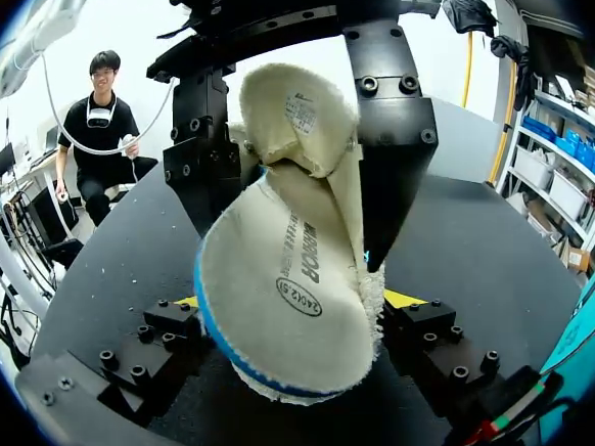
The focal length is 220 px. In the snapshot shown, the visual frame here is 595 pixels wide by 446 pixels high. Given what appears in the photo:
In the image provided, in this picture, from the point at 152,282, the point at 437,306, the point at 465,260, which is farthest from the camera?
the point at 465,260

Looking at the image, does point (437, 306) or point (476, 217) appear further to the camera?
point (476, 217)

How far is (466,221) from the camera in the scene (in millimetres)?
214

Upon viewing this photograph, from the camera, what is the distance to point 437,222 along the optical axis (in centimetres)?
20.9

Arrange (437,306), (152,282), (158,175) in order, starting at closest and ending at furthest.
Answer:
1. (437,306)
2. (152,282)
3. (158,175)

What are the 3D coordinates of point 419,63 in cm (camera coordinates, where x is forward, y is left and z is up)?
(113.4, -95.1, 123.3)

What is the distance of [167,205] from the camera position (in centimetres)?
21.4

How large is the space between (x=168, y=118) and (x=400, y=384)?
180.3 centimetres

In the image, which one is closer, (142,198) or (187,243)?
(187,243)

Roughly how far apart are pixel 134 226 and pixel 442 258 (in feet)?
1.000

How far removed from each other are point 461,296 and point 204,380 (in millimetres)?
185

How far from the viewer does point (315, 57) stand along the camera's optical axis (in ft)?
3.757

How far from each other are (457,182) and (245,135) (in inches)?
15.15

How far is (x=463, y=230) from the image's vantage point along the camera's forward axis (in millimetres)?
197

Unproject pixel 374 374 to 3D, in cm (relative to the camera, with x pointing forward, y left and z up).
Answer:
(9.1, -4.2, -8.4)

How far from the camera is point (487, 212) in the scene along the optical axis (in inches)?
9.36

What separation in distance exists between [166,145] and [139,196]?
1547 mm

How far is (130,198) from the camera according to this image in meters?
0.225

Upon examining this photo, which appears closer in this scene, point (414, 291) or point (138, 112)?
point (414, 291)

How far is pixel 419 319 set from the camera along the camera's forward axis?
2.45 inches

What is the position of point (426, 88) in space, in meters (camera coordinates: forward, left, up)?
(1.255, -1.041, 1.076)

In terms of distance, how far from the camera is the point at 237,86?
4.008 ft

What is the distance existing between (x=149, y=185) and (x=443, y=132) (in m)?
0.471
